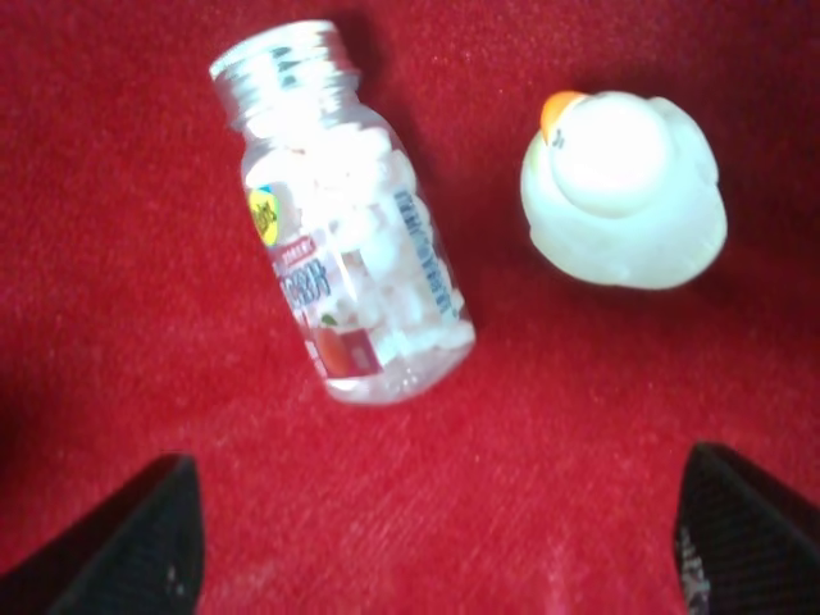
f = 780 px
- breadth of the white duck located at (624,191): 1.8 inches
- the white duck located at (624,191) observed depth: 6.5 inches
